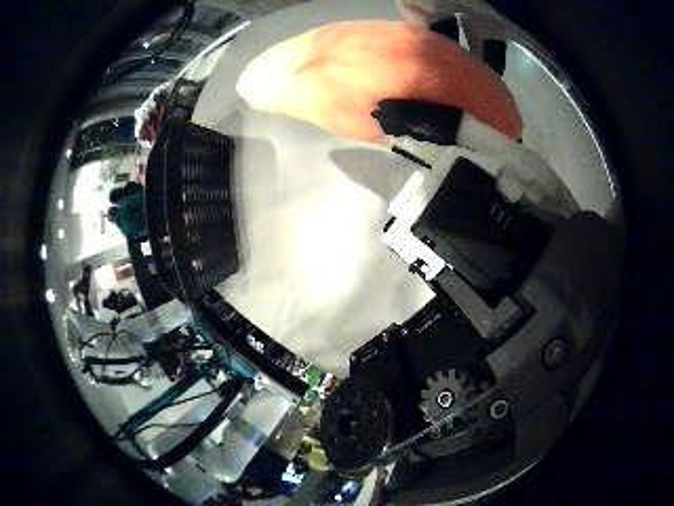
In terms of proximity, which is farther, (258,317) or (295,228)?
(258,317)

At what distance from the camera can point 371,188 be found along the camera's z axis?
19.3 cm

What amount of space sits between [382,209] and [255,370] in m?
0.487

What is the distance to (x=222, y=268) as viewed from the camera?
0.276 meters

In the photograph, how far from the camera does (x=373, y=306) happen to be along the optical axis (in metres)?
0.231

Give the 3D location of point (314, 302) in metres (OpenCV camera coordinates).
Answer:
(-0.034, 0.094, 0.269)

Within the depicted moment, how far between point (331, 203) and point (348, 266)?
9.4cm

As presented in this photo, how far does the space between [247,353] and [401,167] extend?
54.5 cm

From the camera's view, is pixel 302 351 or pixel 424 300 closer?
pixel 424 300

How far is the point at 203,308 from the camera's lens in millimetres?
417

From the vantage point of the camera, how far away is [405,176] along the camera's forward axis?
0.175 metres

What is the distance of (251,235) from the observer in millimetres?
287

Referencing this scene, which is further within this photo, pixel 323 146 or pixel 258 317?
pixel 258 317

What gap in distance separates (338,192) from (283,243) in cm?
12.6

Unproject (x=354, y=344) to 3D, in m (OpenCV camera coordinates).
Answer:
(0.037, 0.175, 0.261)

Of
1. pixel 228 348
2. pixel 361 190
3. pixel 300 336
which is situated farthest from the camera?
pixel 228 348

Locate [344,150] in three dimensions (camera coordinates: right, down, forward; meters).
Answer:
(0.013, -0.133, 0.193)

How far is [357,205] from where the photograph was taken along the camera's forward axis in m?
0.205

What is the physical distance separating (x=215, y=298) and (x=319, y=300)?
430mm

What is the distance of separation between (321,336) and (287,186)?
27.8 cm

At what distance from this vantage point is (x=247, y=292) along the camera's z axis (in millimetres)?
336

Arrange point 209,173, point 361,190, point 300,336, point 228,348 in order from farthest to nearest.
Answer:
point 228,348 > point 300,336 > point 209,173 > point 361,190

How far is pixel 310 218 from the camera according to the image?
23.3cm
